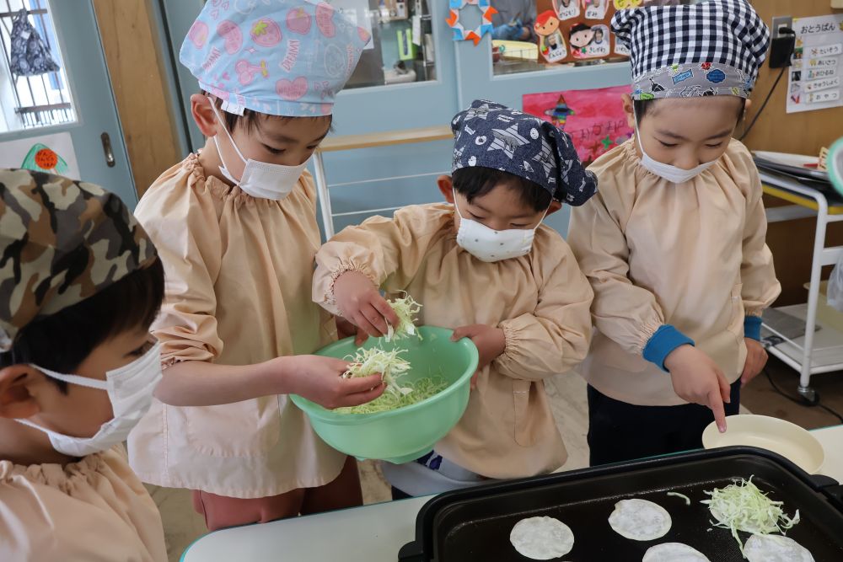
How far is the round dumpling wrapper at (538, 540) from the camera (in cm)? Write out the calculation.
Edge pixels: (509, 538), (574, 538)
Actual size ≈ 9.8 cm
Size in the image = 574 − 509 = 65 px
Focal length ≈ 600 px
Depth = focal length × actual size ÷ size in the image = 600 × 9.8 ÷ 65 = 90.5 cm
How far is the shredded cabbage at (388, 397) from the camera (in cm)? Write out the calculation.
Edge pixels: (334, 412), (446, 383)
Actual size ≈ 20.0 cm
Size in the image = √((446 − 334)² + (412 − 383)²) = 116 px
Depth = focal length × actual size ÷ size in the image = 600 × 20.0 ÷ 116 = 103.4 cm
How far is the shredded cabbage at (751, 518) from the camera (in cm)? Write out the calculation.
Edge pixels: (701, 501), (800, 519)
Actual size ≈ 15.1 cm
Size in the image = √((800 − 701)² + (519 − 501)²) = 101 px
Depth = focal length × actual size ÷ size in the image = 600 × 15.1 ÷ 101 = 89.7 cm
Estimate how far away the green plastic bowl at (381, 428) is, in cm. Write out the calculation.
Edge pixels: (289, 396), (469, 396)
Actual size ≈ 25.1 cm
Size in the image = 469 − 289 = 180 px
Depth = focal length × actual size ÷ size in the image = 600 × 25.1 ÷ 180 = 83.7 cm
